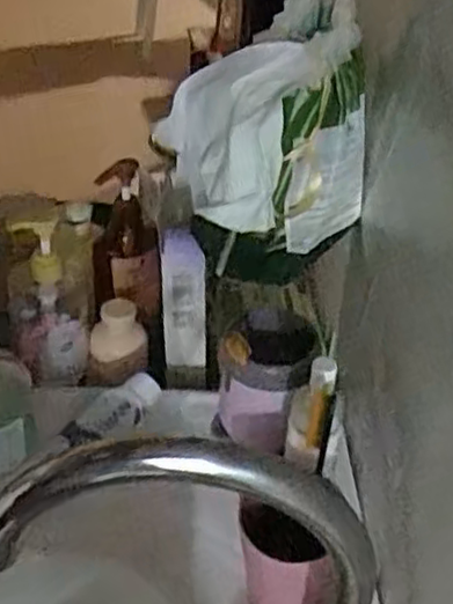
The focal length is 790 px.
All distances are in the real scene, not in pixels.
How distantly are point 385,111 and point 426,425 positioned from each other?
26.0 centimetres

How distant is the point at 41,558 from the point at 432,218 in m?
0.431

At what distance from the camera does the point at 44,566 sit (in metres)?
0.648

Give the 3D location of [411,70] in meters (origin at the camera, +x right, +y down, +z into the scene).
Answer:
(0.153, -0.192, 0.631)

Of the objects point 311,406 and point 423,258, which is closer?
point 311,406

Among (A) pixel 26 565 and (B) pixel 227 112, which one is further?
(A) pixel 26 565

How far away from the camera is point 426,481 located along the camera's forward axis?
1.881ft

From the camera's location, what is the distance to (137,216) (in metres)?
0.881

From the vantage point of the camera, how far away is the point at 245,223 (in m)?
0.584

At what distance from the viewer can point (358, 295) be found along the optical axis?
0.734m

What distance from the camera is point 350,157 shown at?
0.631 m

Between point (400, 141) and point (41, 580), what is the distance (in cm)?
46.1

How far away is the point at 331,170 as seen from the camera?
62.7 cm

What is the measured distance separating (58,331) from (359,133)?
36.0cm

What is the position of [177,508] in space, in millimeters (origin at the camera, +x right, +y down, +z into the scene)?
(-39, 165, 652)

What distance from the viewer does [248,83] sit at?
1.816ft

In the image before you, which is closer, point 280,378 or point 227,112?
point 227,112

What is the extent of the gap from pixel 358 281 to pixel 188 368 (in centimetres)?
22.4

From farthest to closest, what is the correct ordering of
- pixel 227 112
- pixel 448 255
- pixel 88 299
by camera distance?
pixel 88 299, pixel 448 255, pixel 227 112

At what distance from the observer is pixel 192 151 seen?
63.7cm

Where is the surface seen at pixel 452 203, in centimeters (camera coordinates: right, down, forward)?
(20.0, -8.7, 68.1)

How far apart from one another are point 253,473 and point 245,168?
26.0 centimetres

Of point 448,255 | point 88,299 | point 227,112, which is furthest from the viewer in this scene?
point 88,299
